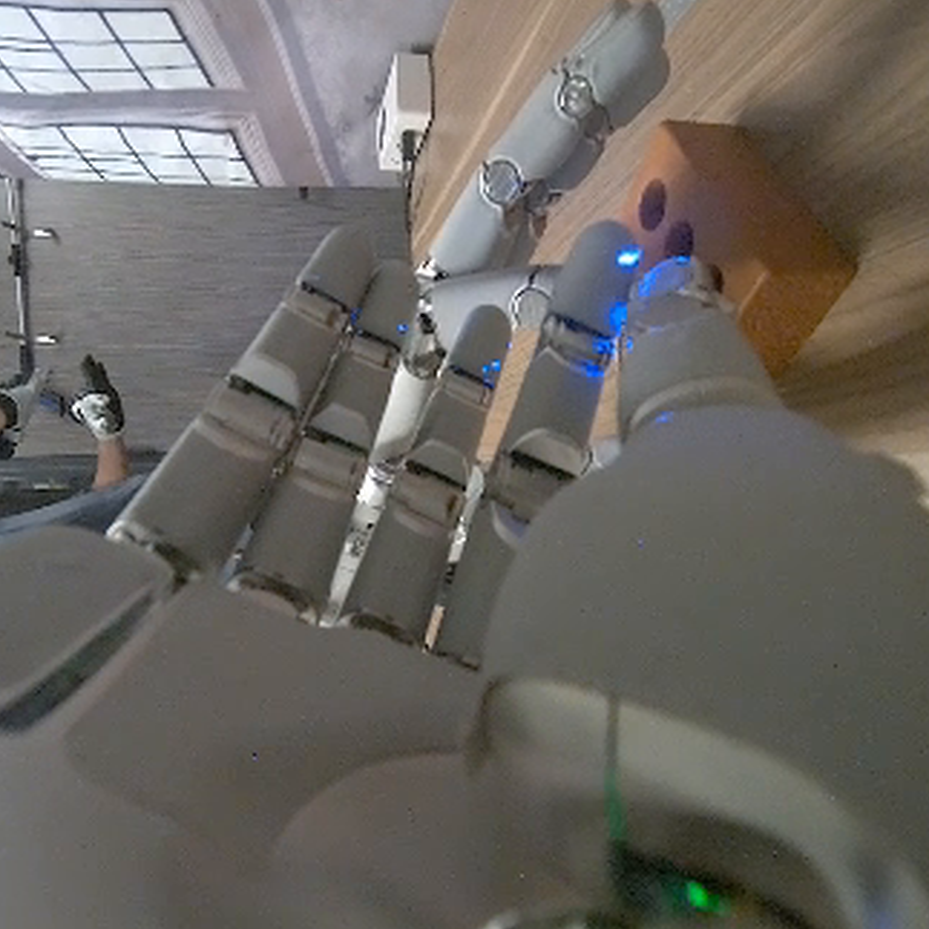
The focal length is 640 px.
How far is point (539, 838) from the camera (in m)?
0.05
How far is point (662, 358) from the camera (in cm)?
10.0
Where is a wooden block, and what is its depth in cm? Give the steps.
Location: (714, 211)
Edge pixels: (648, 154), (825, 315)
Span in pixels = √((825 - 648)² + (315 - 154)²) = 239 px
Physical span ≈ 10.3 cm
Depth = focal length × physical span / span in pixels = 640 × 10.3 / 239 = 27.6 cm
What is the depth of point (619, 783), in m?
0.05
